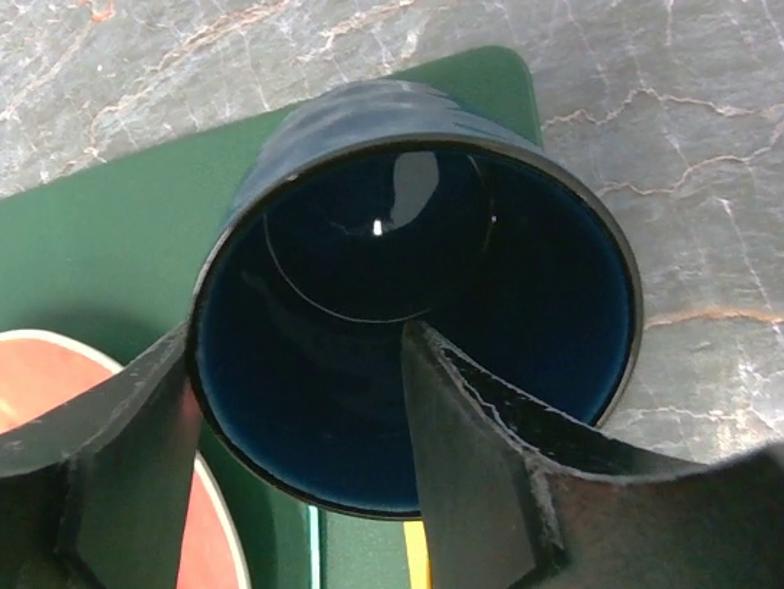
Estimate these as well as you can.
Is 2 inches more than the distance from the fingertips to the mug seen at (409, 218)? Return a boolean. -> false
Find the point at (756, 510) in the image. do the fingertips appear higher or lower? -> higher
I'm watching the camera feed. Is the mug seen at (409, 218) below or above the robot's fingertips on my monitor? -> above
